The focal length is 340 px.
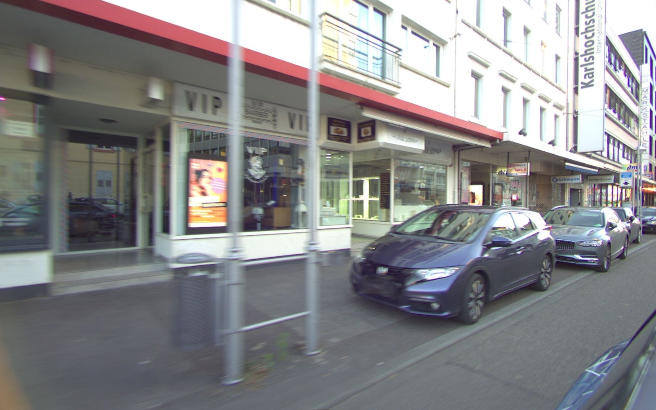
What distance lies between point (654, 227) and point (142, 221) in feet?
80.9

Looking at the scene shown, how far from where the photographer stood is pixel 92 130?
707cm

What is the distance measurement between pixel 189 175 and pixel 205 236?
1.13 metres

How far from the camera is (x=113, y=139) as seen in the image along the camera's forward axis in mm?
12017

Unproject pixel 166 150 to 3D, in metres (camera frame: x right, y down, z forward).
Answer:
(-6.09, -1.89, 13.13)

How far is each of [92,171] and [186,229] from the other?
799 cm

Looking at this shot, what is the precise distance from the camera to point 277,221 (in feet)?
27.0

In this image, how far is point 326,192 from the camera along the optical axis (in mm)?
11070

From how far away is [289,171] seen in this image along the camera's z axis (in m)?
8.46

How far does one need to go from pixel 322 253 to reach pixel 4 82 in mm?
6146

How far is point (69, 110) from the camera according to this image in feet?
18.8

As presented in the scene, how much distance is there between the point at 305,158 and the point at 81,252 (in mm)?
5070

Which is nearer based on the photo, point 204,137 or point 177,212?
point 177,212

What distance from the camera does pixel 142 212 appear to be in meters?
11.6

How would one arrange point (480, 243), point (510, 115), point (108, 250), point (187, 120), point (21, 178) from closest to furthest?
point (480, 243) → point (187, 120) → point (108, 250) → point (510, 115) → point (21, 178)

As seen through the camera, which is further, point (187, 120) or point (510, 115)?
point (510, 115)

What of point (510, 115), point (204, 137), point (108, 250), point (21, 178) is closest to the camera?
point (108, 250)

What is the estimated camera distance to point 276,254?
7.30 m

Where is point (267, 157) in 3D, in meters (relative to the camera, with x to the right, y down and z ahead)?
(-1.55, -1.16, 9.38)

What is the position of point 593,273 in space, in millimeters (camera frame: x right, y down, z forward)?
(5948, 1532, 7461)

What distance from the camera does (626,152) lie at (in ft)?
101

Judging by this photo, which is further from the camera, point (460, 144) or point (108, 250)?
point (460, 144)

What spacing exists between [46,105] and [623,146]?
3958 centimetres
